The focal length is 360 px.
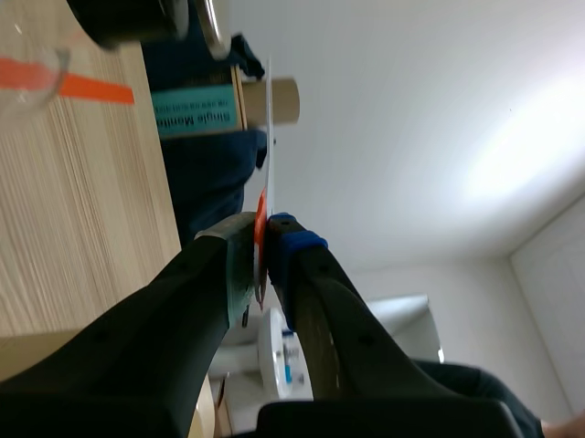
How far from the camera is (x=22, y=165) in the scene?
23.7 centimetres

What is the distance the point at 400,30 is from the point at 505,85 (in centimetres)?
43.2

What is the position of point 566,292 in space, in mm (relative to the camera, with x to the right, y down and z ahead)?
(1453, 411, 1912)

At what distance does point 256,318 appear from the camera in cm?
235.0

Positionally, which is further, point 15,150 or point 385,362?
point 15,150

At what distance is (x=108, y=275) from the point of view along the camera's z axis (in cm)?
32.9

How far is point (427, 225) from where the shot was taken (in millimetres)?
1906

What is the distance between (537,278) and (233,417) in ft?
6.57

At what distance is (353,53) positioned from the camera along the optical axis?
1003mm

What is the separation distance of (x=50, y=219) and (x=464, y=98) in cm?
122.7

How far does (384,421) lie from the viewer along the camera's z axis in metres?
0.04

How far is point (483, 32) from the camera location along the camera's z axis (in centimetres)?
97.4

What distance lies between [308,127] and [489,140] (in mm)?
703

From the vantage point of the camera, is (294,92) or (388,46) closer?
(294,92)

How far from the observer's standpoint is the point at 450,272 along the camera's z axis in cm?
235.9

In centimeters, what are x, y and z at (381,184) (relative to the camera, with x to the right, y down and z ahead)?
(36.3, -14.0, 155.7)

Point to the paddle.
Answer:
(269, 109)
